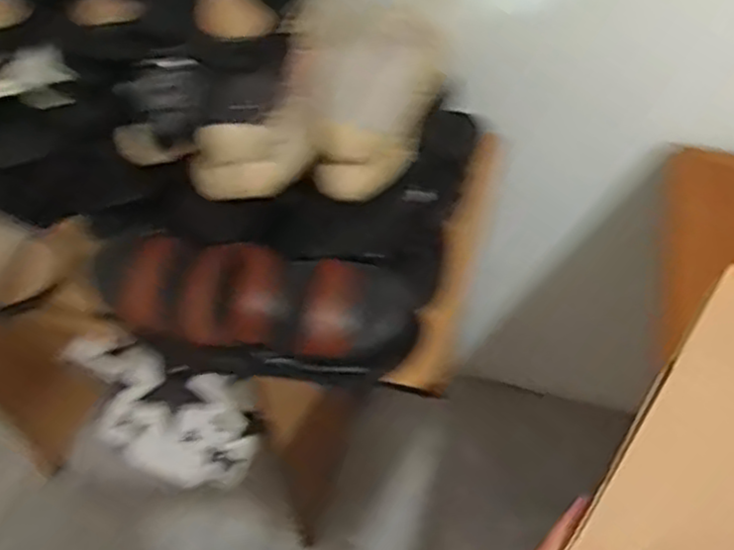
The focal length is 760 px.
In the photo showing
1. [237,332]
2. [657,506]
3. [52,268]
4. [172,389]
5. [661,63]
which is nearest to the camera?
[657,506]

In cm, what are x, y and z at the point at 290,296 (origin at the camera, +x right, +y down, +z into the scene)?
(-7.3, 2.1, 73.5)

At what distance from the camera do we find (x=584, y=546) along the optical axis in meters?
0.392

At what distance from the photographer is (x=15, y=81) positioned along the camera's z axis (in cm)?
85.7

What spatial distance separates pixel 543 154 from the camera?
104.0cm

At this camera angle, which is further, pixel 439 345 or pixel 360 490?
pixel 360 490

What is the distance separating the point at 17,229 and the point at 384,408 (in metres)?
0.775

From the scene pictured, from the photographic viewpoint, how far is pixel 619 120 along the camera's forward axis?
0.994m

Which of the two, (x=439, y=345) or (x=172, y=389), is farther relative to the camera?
(x=172, y=389)

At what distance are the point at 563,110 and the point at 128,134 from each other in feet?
1.815

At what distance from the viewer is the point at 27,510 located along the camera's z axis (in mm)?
1388

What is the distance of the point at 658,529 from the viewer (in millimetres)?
388

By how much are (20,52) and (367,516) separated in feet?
3.282

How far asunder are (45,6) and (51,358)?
764mm

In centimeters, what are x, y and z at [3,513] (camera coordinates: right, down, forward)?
(-65.0, 42.8, 137.5)

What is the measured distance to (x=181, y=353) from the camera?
77.7 cm

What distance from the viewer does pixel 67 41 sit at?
76.6 cm

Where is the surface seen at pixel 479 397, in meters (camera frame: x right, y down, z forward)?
(0.222, 0.240, 1.488)

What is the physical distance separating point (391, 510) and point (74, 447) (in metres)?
0.613

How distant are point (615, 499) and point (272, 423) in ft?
2.871

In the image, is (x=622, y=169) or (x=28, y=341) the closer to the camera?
(x=622, y=169)

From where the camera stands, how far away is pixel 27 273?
0.811m

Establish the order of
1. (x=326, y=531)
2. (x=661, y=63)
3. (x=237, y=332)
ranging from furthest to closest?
(x=326, y=531), (x=661, y=63), (x=237, y=332)
